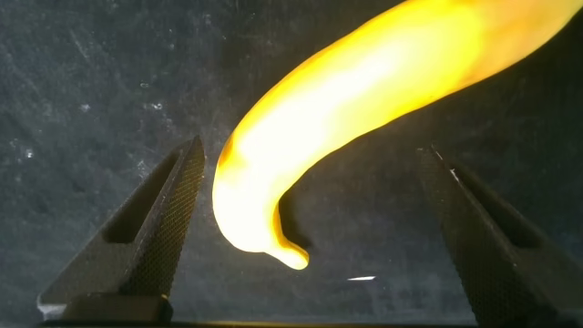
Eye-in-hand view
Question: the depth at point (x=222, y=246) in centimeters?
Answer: 21.1 centimeters

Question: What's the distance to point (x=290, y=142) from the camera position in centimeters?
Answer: 11.4 centimeters

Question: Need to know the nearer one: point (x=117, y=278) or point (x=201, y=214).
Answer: point (x=117, y=278)

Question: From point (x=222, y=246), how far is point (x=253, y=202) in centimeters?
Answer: 8.8 centimeters

